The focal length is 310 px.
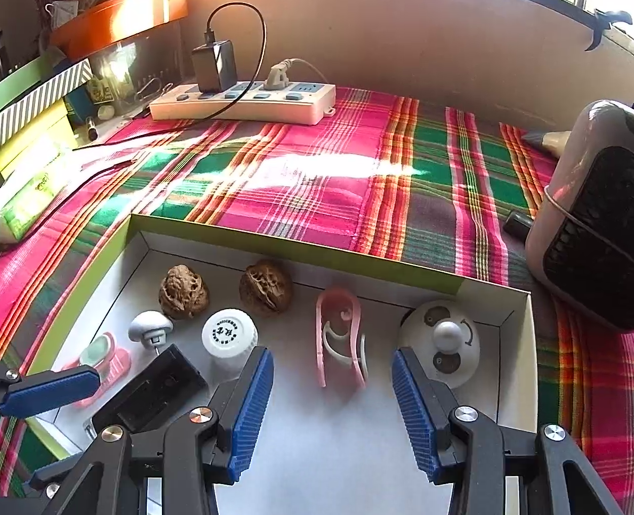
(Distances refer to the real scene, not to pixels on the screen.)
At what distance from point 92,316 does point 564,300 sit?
0.991ft

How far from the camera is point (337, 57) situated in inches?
16.51

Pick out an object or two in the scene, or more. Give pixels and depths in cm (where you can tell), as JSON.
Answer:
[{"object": "woven plaid cloth", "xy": [322, 190], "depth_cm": 23.4}, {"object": "shallow box", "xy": [332, 254], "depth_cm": 15.1}, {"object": "small heater", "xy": [621, 221]}]

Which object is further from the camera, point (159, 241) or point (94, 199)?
point (94, 199)

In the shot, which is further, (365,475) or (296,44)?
(296,44)

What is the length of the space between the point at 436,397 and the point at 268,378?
0.061 m

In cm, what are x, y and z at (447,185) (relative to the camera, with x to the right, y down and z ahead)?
(10.9, -6.2, 24.2)

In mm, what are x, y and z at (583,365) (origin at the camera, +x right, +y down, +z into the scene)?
(165, 64, 131)

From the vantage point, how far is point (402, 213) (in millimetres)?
218

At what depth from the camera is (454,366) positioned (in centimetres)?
12.4

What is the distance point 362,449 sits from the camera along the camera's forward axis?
0.119 metres

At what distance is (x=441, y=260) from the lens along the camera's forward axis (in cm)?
18.8

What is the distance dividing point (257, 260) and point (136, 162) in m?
0.233

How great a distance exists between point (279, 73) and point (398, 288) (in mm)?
306

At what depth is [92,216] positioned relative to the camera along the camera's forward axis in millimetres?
237

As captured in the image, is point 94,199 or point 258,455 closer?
point 258,455

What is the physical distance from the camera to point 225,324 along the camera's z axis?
141 millimetres

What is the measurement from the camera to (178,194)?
0.796 ft
